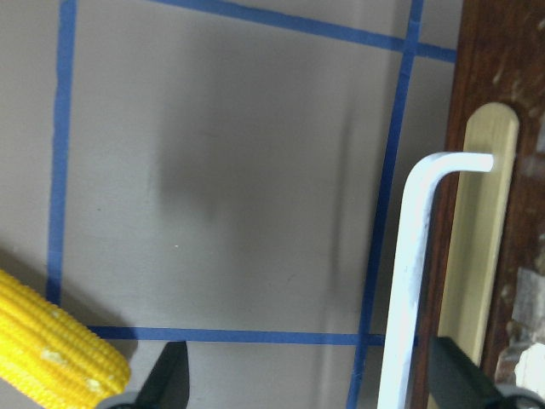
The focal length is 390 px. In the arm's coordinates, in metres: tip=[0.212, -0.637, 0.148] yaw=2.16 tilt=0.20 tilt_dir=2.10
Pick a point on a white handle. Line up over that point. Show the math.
White handle: at (417, 273)
Spot straight below the gripper: (252, 256)
Gap right in the image ≈ 0.052 m
Gap up in the image ≈ 0.025 m, ignoring height (the point only appears below the landing spot because of the viewpoint)
Image right, in the arm's axes = (cos(yaw), sin(yaw)) = (cos(2.16), sin(2.16)) = (-0.556, 0.831)
Image up, in the arm's axes = (-sin(yaw), cos(yaw)) = (-0.831, -0.556)
Move = gap right × image right + gap up × image up = 0.052 × (-0.556, 0.831) + 0.025 × (-0.831, -0.556) = (-0.050, 0.029) m
New position = tip + move = (0.212, -0.637) + (-0.050, 0.029) = (0.162, -0.608) m
Distance to move = √((-0.050)² + 0.029²) = 0.058 m
Lined up before the move (within 0.02 m)? 0.058 ≥ 0.02, so no
